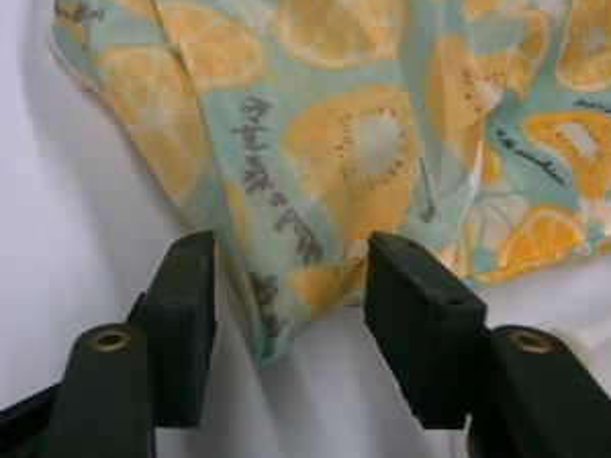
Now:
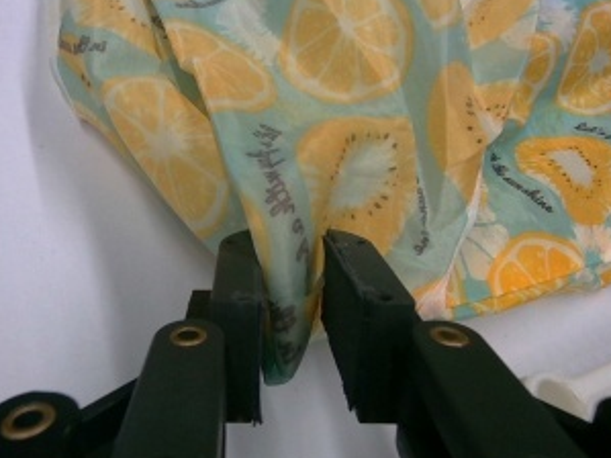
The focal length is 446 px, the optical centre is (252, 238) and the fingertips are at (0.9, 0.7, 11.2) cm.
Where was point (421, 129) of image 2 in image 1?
[419, 98]
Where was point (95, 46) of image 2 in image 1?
[92, 13]
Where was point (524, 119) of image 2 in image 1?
[523, 91]
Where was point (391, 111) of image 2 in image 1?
[387, 78]
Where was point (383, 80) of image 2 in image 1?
[378, 48]
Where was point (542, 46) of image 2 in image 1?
[535, 21]
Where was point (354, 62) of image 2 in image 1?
[349, 30]
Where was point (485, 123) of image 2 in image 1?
[483, 92]
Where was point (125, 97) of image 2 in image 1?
[119, 68]
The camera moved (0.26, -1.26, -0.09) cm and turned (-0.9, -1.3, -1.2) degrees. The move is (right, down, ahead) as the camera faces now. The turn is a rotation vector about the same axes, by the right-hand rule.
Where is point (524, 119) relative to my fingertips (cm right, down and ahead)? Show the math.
Match in image 1: (523, 91)
Lens distortion: small
Without the rotation = (523, 91) rotated by (0.9, 1.3, 1.2) degrees = (542, 87)
Disparity in y = 87 - 119 = -32 px
Pixels from centre = 87 - 238 = -151 px
Depth = (focal length * move down - pixels from centre * move ahead) / disparity = (446 * (-1.26) - (-151) * (-0.09)) / (-32) = (-561.96 - 13.59) / (-32) = -575.55 / (-32) = 18.0 cm
Right of the camera ≈ 11.1 cm
Down from the camera ≈ -4.9 cm
Offset = (right, down, depth) - fingertips = (11.1, -4.9, 18.0) - (0.9, 0.7, 11.2) = (10.2, -5.6, 6.8) cm
Between the fingers? no
